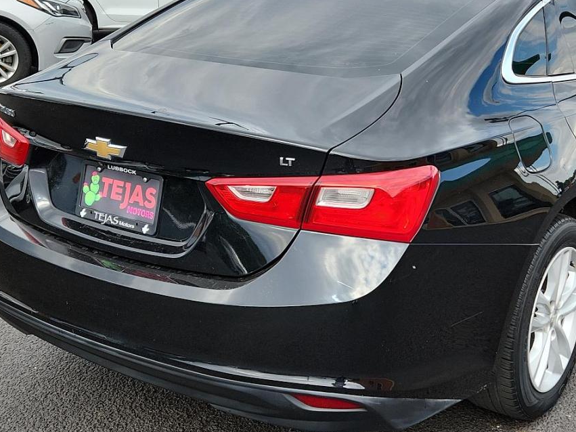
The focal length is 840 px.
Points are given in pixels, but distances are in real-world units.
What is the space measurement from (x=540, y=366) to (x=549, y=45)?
1.14 meters

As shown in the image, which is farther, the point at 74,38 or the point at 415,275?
the point at 74,38

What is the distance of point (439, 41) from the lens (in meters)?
2.69

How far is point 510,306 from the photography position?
2547 mm

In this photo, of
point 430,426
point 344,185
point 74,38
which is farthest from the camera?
point 74,38

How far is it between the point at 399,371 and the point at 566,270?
906mm

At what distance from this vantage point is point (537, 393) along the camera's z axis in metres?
2.83

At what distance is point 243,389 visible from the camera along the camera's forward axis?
7.72ft

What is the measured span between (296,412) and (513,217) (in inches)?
33.5

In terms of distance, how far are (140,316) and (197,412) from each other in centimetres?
76

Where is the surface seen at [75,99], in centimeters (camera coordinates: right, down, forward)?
(-65, -36, 263)

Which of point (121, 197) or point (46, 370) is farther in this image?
point (46, 370)

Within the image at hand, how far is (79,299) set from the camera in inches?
102

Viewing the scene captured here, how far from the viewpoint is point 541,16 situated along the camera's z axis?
2.96m

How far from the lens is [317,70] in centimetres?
265

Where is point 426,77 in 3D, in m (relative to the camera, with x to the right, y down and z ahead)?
(0.42, -0.42, 2.52)

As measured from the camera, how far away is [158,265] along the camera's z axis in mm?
2439

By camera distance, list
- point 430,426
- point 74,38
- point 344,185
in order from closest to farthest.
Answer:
point 344,185, point 430,426, point 74,38

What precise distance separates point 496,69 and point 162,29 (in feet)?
4.47

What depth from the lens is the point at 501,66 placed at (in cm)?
271

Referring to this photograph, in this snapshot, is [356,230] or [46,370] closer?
[356,230]

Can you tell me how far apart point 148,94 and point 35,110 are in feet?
1.30

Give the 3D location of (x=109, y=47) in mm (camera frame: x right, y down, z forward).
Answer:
(-680, -647, 3266)
